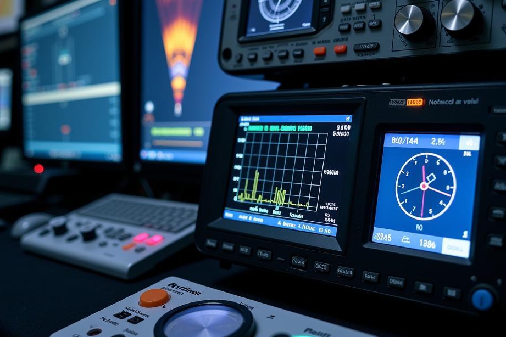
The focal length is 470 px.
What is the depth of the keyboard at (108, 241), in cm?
79.4
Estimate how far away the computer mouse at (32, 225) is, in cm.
97.6
